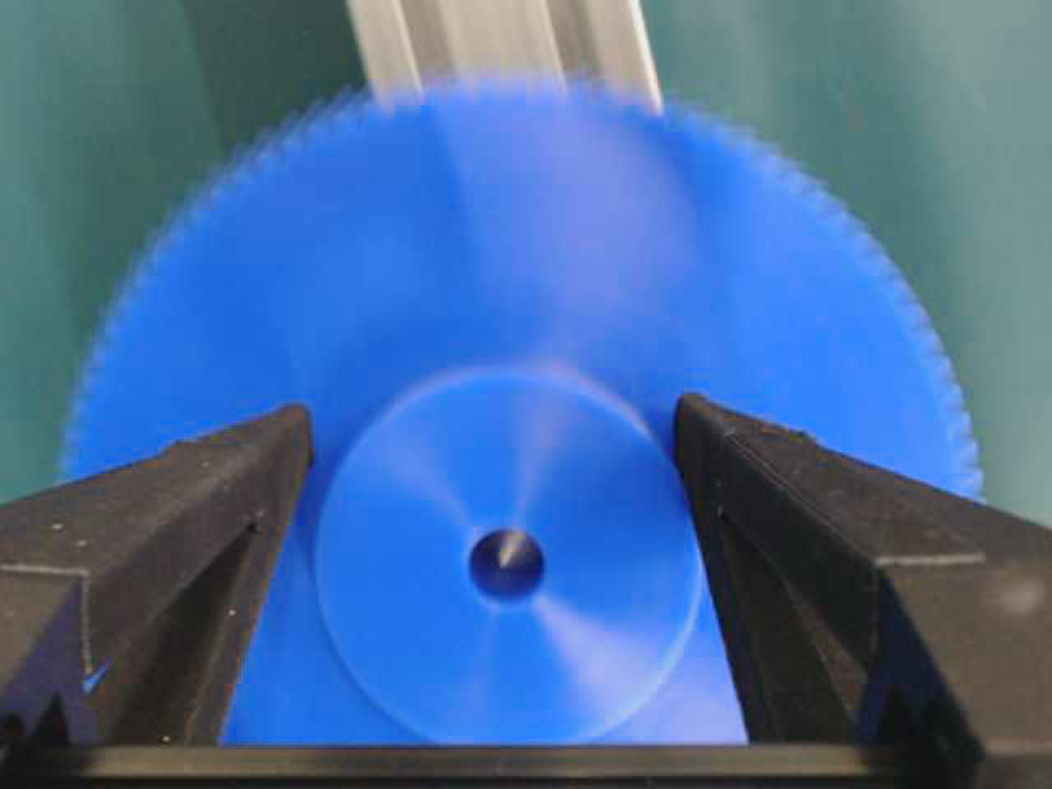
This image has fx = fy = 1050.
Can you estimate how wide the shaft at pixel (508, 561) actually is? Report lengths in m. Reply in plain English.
The shaft at pixel (508, 561) measures 0.012 m across.
